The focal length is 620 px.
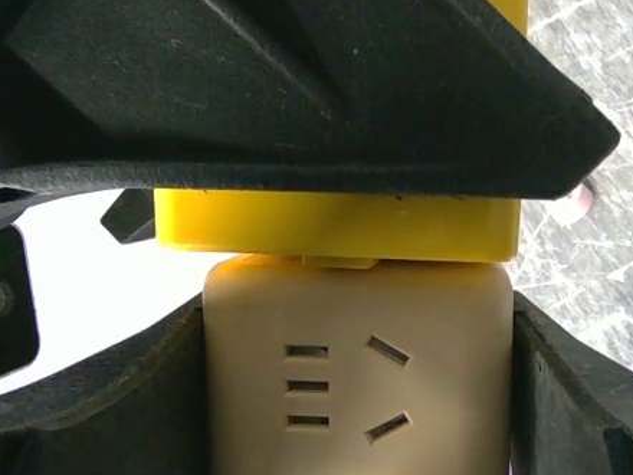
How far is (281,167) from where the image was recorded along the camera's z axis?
0.09 metres

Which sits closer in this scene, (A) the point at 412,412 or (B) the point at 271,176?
(B) the point at 271,176

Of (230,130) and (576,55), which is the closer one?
(230,130)

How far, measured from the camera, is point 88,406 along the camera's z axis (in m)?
0.08

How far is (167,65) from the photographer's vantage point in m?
0.09

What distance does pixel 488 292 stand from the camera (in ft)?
0.34

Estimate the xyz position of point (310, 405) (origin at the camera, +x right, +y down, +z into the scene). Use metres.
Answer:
(-0.001, 0.030, 0.112)

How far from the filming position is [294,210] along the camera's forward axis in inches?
4.16

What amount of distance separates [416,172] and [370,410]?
0.05 m

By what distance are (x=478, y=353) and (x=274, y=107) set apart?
0.06m

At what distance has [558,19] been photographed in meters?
0.44

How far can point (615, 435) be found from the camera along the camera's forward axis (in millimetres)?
68

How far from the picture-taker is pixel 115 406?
87 millimetres

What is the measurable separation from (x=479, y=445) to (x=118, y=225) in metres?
0.12

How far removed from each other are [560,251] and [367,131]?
527 millimetres

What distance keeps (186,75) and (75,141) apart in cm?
1.9

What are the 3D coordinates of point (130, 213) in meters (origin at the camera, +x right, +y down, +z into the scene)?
(-0.050, -0.007, 0.179)

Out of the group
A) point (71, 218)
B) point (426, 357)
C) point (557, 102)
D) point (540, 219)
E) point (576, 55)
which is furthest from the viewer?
point (71, 218)

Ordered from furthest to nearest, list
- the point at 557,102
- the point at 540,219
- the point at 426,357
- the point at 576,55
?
the point at 540,219 > the point at 576,55 > the point at 426,357 > the point at 557,102

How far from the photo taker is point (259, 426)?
0.12 m

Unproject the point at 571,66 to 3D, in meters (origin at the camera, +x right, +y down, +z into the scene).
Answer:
(0.193, -0.129, 0.447)

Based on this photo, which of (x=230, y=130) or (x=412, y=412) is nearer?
(x=230, y=130)
